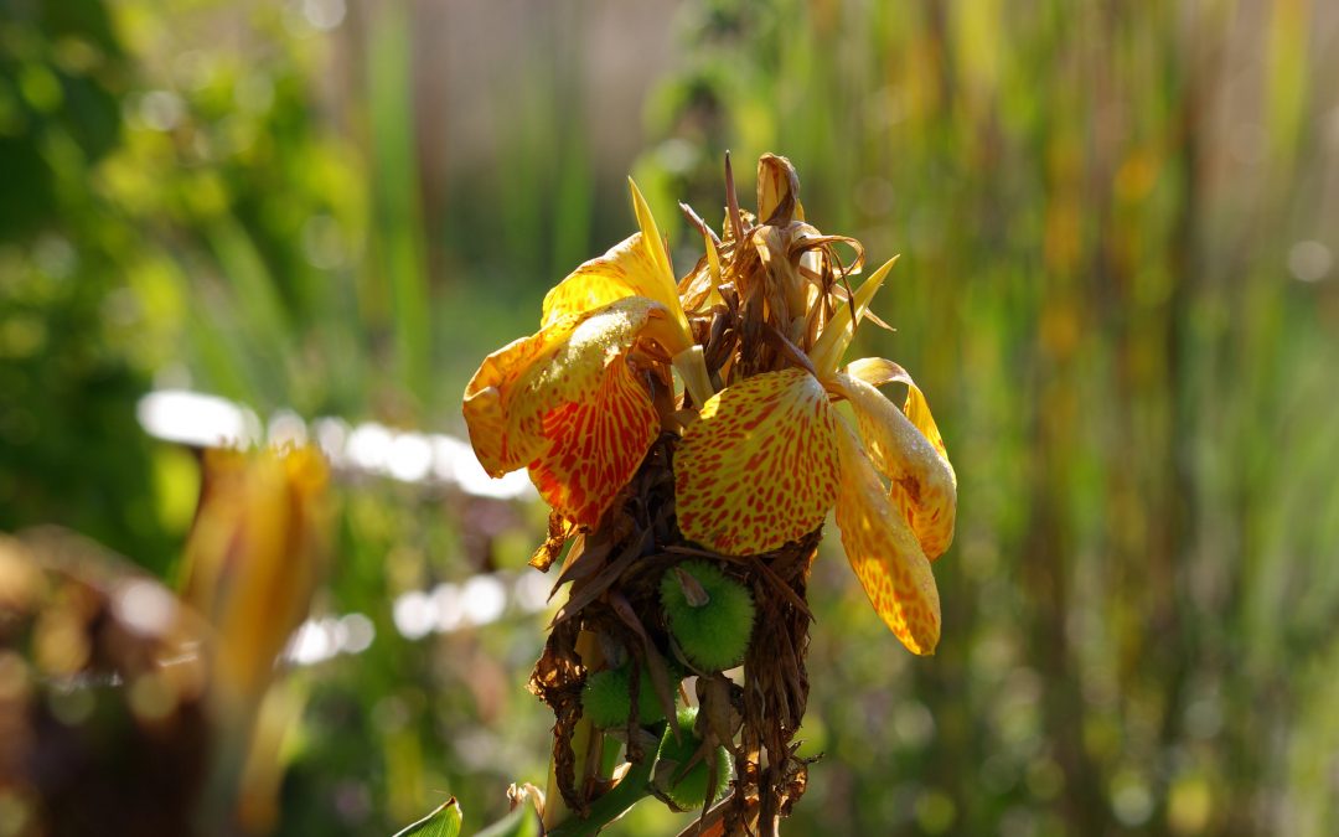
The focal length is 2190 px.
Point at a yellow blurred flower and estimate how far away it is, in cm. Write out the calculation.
Pixel: (256, 559)
Edges: (232, 713), (272, 450)
Span in the image = √((272 - 232)² + (713 - 450)²) = 266 px
Physical span ≈ 9.6 cm
Distance = focal length · physical span / span in the image = 2190 · 9.6 / 266 = 79.0 cm
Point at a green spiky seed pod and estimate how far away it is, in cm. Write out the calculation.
Pixel: (707, 614)
Edges: (681, 564), (734, 666)
Span in the image = √((734 - 681)² + (666 - 564)²) = 115 px
Physical span ≈ 2.6 cm
Distance = focal length · physical span / span in the image = 2190 · 2.6 / 115 = 49.5 cm
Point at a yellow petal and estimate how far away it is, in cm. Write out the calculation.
Pixel: (885, 553)
Edges: (842, 428), (928, 652)
Span in the image = √((928 - 842)² + (652 - 428)²) = 240 px
Physical span ≈ 5.6 cm
Distance = focal length · physical span / span in the image = 2190 · 5.6 / 240 = 51.1 cm
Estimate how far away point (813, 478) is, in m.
0.499
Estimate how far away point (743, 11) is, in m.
1.020
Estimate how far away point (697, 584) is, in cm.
48.8
